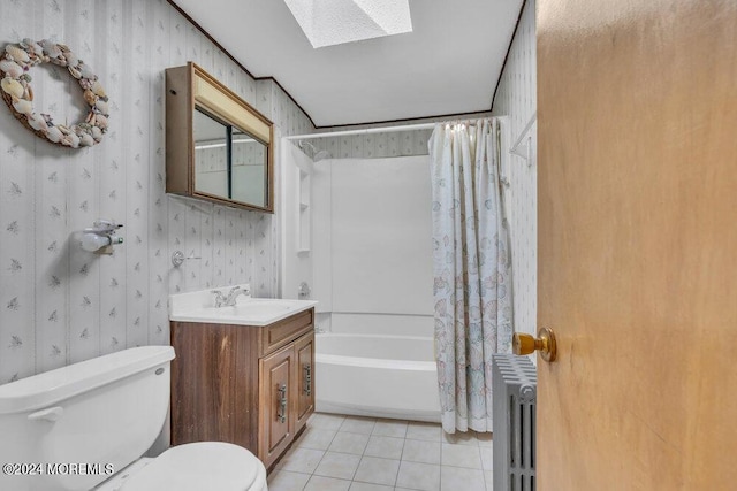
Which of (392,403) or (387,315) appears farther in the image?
(387,315)

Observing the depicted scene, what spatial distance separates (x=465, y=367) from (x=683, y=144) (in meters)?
2.05

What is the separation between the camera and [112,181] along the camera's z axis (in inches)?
53.9

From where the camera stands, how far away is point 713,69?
10.9 inches

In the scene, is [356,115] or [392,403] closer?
[392,403]

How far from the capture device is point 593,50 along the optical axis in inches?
19.1

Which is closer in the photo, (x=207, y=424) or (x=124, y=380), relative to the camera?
(x=124, y=380)

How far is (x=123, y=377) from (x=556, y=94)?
4.89ft

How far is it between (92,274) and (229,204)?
725mm

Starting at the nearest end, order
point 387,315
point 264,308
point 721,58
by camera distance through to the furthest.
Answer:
point 721,58 < point 264,308 < point 387,315

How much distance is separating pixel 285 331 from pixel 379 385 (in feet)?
2.66

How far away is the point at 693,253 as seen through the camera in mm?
298

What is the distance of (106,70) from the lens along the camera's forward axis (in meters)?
1.36

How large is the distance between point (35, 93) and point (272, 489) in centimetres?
188

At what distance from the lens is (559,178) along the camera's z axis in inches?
23.9

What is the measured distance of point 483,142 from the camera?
2.18 meters

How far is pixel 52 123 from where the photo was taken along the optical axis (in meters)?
1.13

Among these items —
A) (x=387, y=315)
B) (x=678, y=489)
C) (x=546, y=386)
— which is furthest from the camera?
(x=387, y=315)

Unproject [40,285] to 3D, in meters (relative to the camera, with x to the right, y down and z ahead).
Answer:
(-1.09, 0.13, 1.12)

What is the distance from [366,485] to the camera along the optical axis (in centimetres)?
167

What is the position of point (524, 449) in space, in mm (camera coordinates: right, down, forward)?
(544, 711, 1182)

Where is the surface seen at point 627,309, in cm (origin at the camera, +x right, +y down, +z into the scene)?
(31, 8, 40)

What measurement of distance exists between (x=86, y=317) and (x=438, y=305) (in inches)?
68.8
